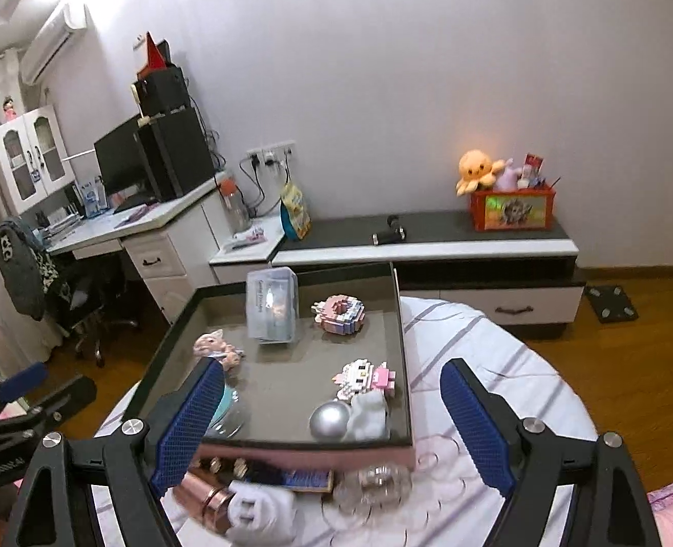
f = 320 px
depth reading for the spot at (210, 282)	131.9 centimeters
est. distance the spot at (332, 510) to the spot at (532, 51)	146.7 centimeters
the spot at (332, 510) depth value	20.4 centimeters
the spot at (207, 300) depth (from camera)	43.6 centimeters
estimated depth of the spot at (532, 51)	83.2 centimeters
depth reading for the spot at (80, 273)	144.9 centimeters
